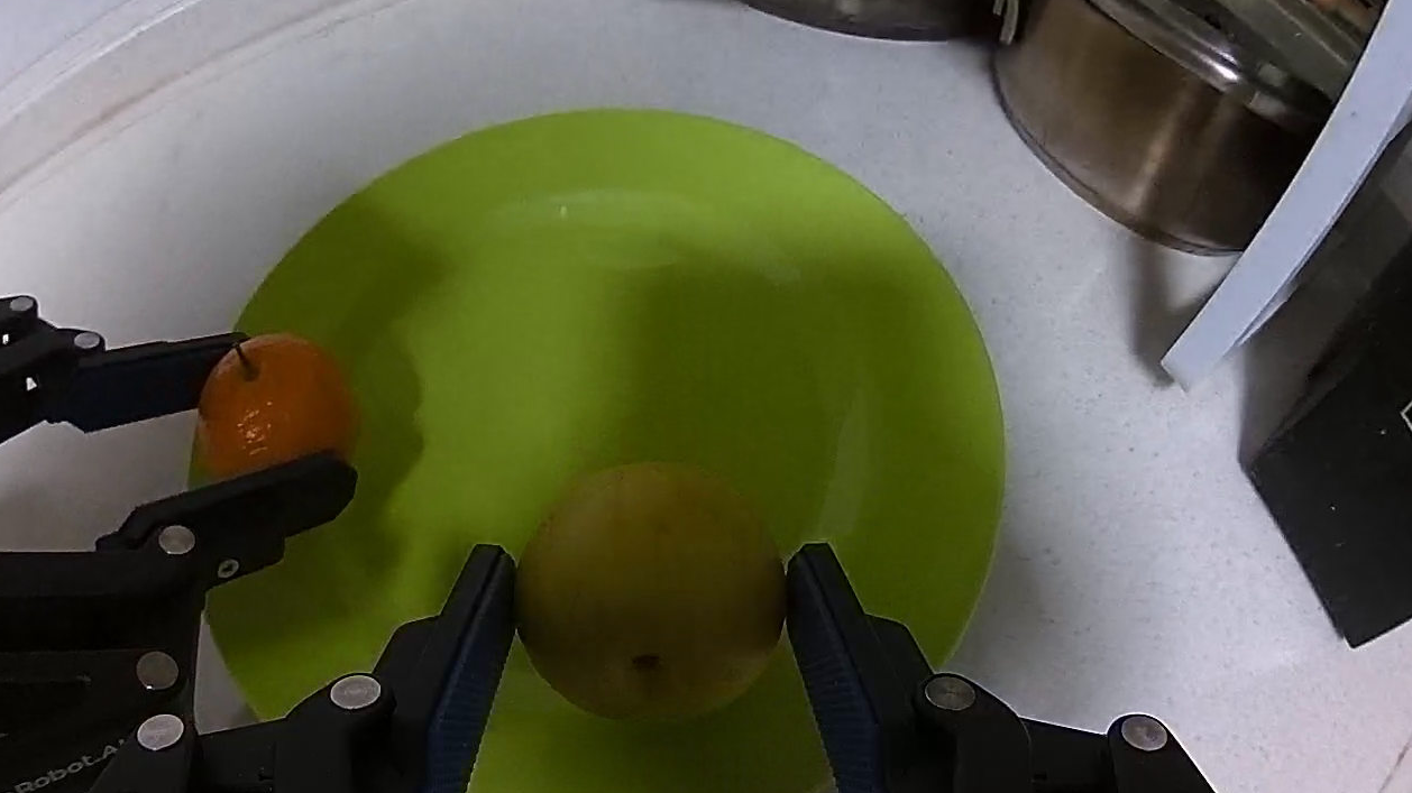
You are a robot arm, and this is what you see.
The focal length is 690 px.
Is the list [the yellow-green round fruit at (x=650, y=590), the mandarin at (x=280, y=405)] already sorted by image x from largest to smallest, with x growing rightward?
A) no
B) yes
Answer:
B
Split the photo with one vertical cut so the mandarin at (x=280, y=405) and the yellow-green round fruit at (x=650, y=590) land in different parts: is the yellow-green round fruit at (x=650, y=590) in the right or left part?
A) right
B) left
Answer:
A
